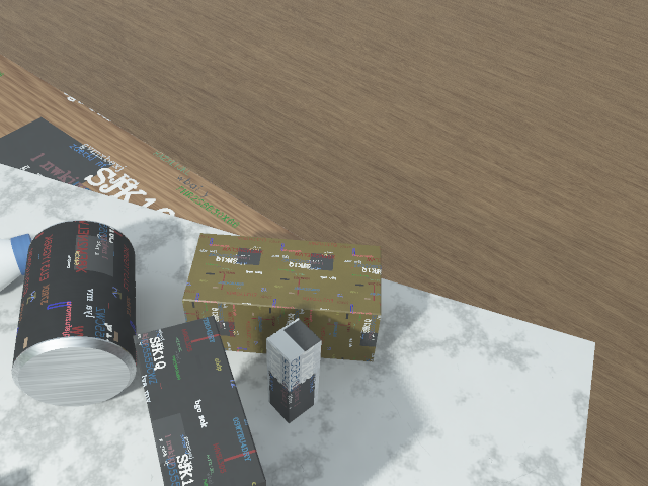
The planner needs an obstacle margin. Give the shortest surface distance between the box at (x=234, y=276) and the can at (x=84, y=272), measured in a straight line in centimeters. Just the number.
3.3
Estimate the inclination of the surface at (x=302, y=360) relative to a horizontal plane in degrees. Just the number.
89
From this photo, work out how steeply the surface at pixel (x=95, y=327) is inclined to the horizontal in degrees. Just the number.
30
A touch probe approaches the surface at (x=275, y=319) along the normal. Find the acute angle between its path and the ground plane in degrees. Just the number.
0
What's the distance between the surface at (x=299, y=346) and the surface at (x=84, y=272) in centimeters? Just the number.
15.1
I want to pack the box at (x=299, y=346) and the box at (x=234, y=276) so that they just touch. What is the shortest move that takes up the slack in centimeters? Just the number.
2.1
